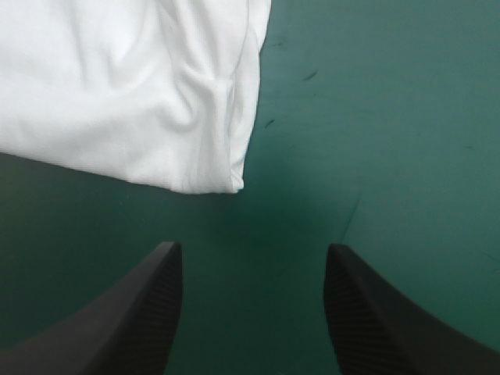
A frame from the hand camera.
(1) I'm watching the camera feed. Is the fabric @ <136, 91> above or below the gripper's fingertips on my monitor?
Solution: Above.
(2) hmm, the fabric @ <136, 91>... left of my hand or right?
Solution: Left.
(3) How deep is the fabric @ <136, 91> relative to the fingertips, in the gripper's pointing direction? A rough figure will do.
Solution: 9 cm.
